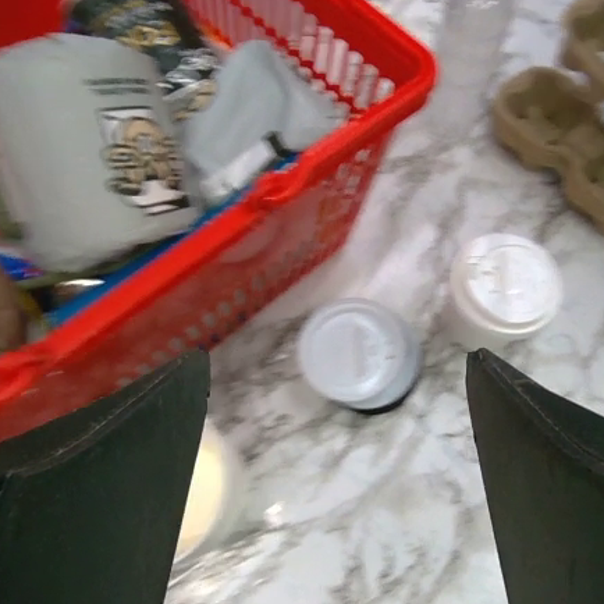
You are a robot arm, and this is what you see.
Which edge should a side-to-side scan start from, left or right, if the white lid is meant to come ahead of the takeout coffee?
Left.
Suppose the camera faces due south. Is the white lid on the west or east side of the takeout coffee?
East.
